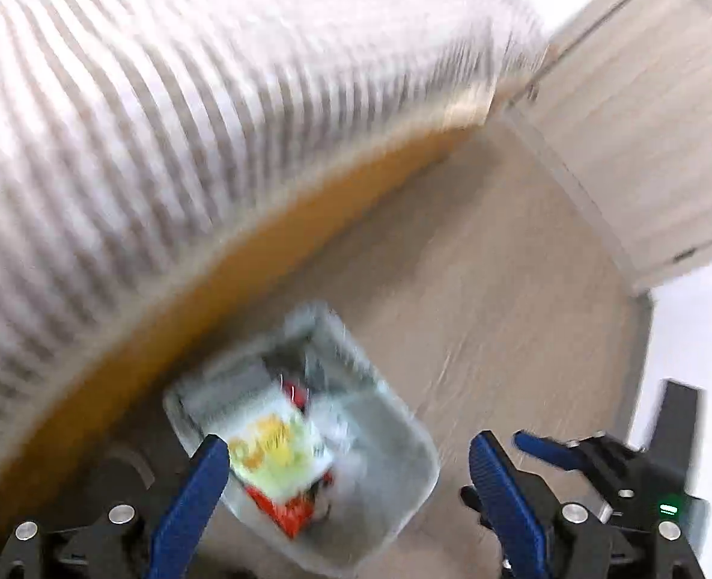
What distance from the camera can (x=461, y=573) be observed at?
1.804 ft

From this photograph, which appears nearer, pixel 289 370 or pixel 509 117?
pixel 289 370

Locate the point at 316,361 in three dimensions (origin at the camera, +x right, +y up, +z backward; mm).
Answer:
(-49, -89, -452)

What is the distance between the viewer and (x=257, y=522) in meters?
0.31

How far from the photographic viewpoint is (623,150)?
919 mm

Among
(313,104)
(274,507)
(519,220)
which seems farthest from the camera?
(519,220)

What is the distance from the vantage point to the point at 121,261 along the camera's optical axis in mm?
129

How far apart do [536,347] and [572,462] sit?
684 millimetres

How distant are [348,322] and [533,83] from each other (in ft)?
3.42

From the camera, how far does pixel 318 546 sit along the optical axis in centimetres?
38.1

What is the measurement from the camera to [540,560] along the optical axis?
5.4 cm

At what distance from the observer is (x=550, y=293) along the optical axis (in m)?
0.93

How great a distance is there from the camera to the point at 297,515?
39.6cm

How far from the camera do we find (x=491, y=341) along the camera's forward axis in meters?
0.78

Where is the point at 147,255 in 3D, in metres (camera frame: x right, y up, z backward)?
(-0.089, 0.017, -0.142)

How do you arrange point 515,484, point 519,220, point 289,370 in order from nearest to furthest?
point 515,484
point 289,370
point 519,220

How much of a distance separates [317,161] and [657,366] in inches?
49.44

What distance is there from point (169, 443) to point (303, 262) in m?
0.38

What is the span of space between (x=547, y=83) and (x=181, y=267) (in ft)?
4.19

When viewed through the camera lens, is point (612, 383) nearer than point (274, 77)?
No

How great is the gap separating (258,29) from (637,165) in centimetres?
126.5

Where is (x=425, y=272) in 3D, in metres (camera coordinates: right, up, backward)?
(0.143, 0.038, -0.766)

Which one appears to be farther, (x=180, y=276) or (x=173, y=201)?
(x=180, y=276)
